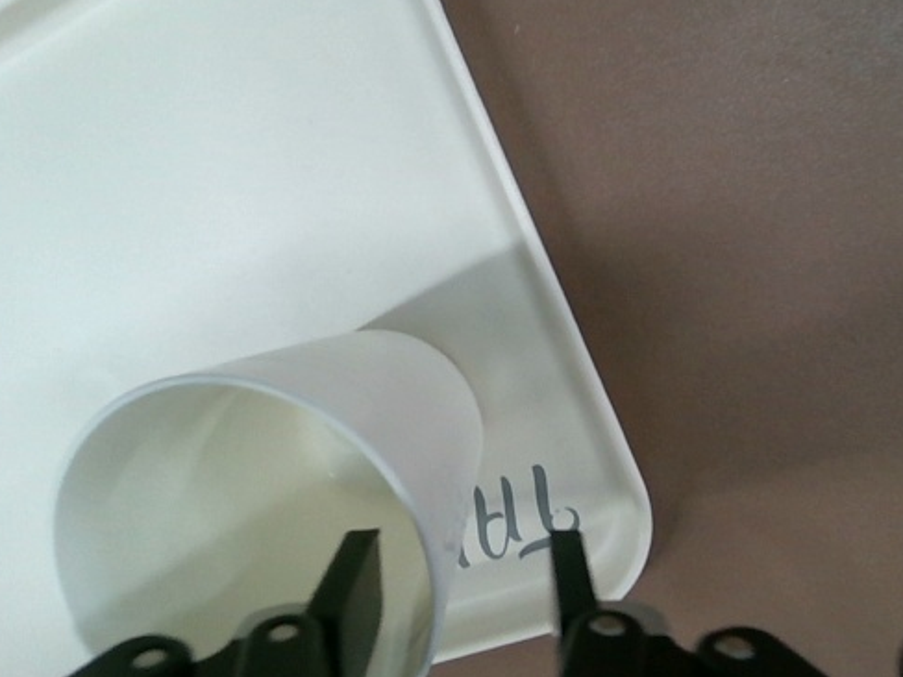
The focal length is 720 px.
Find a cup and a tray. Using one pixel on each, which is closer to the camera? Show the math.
Cup: at (215, 487), depth ≈ 16.7 cm
Tray: at (202, 147), depth ≈ 20.2 cm
Depths: 16.7 < 20.2
Answer: cup
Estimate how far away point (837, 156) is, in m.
0.17
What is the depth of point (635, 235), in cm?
18.6
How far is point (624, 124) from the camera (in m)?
0.18
